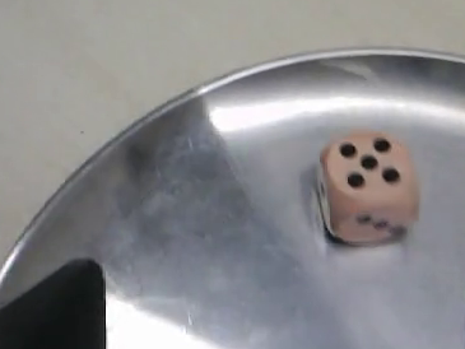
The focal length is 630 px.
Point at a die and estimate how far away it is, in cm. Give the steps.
Position in the image: (366, 181)
Edges: (368, 131), (368, 242)
Apparent span = 242 - 131 = 111 px
Physical span ≈ 3.8 cm
Distance from the camera = focal length · physical span / apparent span = 630 · 3.8 / 111 = 21.6 cm
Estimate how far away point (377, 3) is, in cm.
29.0
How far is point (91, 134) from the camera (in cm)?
25.1
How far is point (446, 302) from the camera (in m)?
0.209
